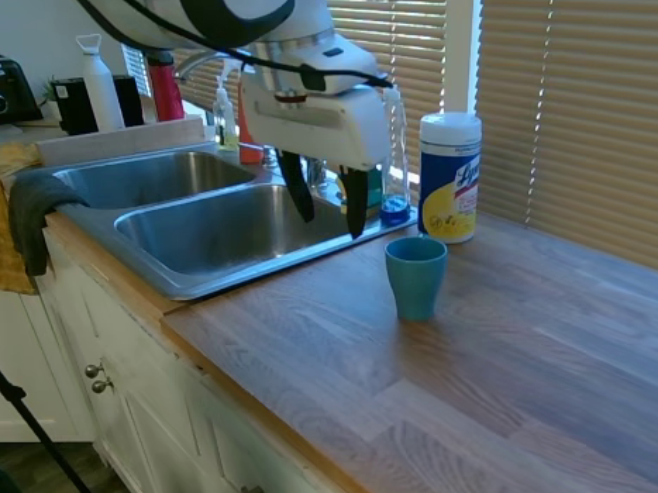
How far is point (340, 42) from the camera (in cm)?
54.7
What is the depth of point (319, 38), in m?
0.530
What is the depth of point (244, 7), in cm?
44.3
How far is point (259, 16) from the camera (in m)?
0.455
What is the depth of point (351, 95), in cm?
53.0
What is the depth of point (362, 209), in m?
0.641
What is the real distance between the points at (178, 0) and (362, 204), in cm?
26.9
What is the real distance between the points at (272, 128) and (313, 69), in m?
0.132
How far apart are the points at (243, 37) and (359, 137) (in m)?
0.134
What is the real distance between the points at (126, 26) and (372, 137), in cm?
23.3
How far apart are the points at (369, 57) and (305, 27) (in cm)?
6.5
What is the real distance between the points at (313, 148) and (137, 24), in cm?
19.3
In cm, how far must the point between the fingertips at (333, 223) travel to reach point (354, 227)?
5.2
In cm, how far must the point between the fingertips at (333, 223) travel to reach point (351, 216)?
5.7
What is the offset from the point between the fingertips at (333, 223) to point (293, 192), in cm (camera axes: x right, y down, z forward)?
-4.8, -3.8, -0.1
